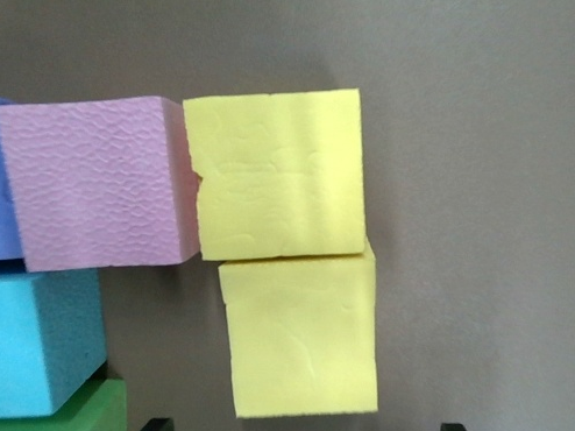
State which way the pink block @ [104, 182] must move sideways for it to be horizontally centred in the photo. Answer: right
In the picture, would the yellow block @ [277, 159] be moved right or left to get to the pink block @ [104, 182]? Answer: left
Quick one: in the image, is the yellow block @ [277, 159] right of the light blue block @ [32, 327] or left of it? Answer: right
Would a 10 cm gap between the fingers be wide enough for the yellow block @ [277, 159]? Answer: yep
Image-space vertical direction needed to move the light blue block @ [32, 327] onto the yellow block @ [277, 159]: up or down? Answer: up
